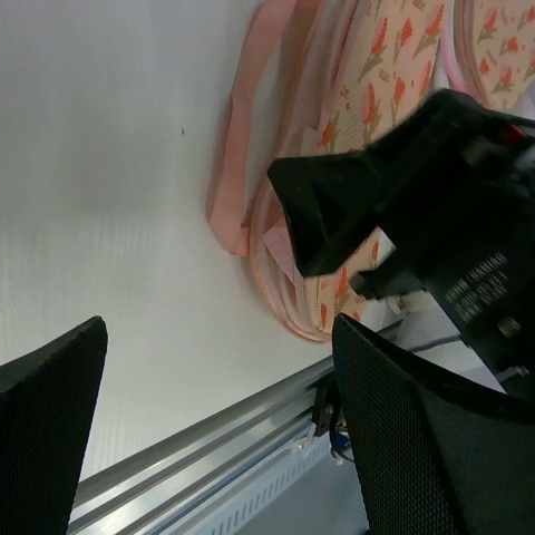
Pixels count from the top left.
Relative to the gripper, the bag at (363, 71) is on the right.
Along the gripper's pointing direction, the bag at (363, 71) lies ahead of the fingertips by 24cm.
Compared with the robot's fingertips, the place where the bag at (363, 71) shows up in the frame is higher.
